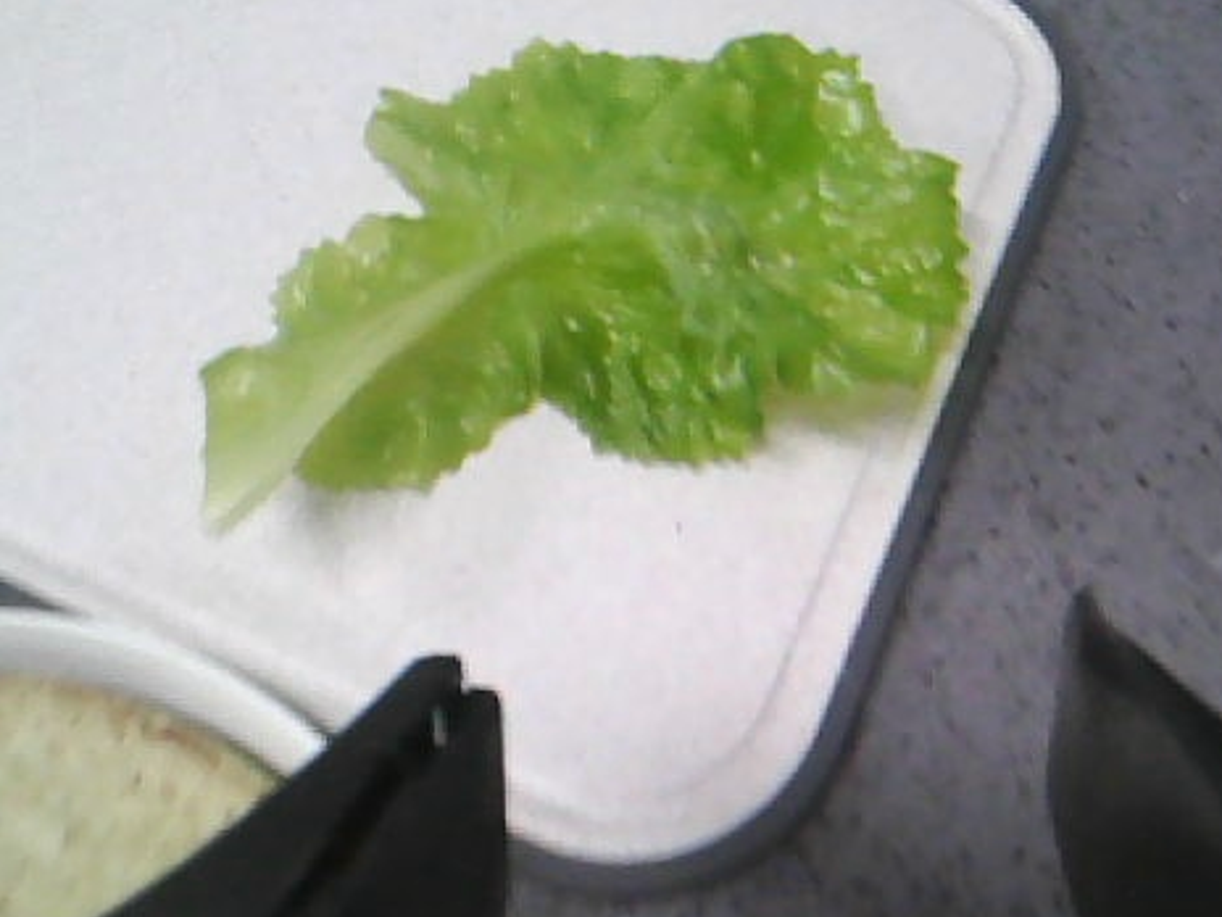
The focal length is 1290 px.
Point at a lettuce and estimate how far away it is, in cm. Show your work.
Location: (612, 288)
Opposite edges: (274, 298), (959, 210)
Size in the image = √((959 − 274)² + (298 − 210)²) = 691 px
Real size ≈ 14.2 cm
Distance = focal length × real size ÷ size in the image = 1290 × 14.2 ÷ 691 = 26.5 cm
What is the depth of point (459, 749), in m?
0.10
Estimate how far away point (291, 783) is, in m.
0.09
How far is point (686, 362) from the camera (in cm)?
26.4
